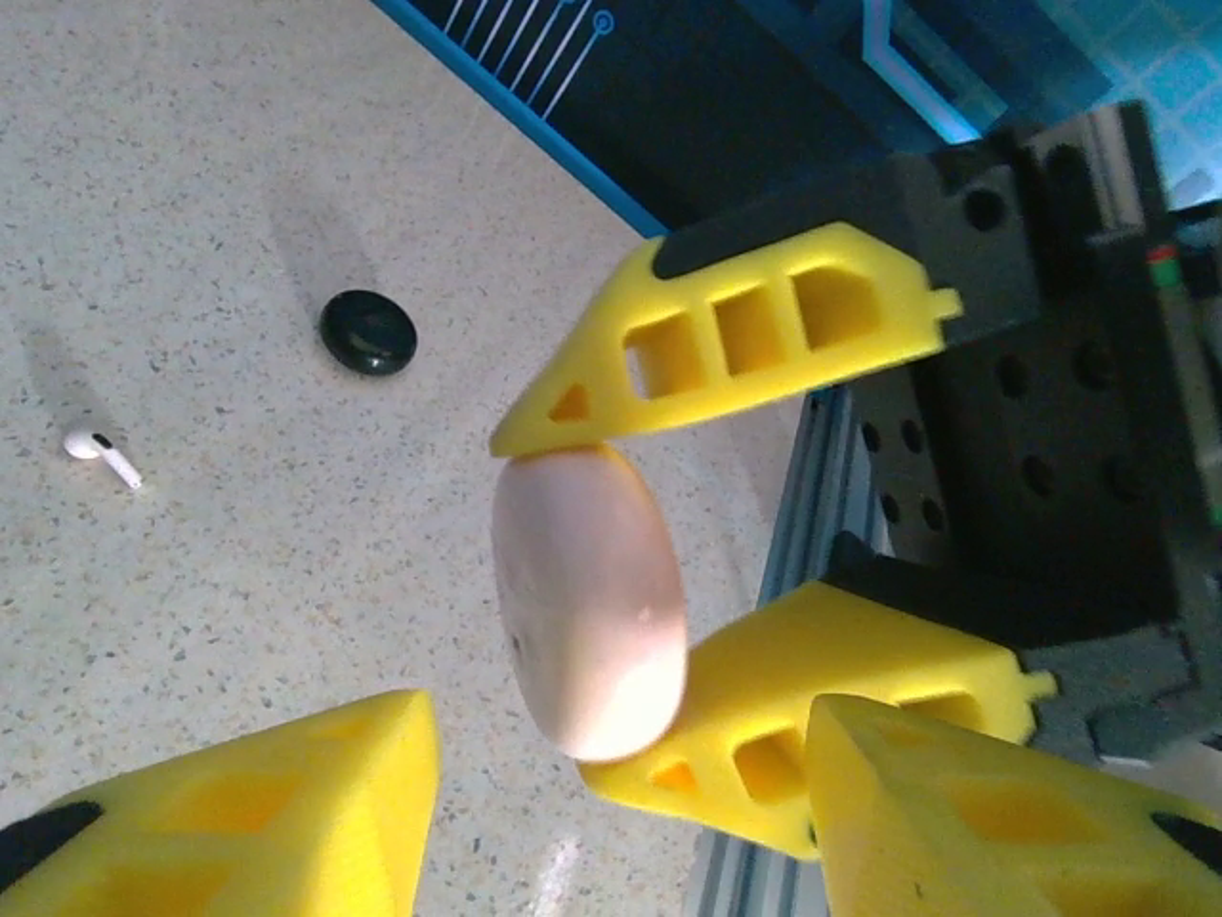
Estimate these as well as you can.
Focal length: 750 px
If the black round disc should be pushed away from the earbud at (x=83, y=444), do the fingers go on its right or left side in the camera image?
Left.

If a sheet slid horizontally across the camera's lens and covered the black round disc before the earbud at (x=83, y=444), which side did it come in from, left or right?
Right.

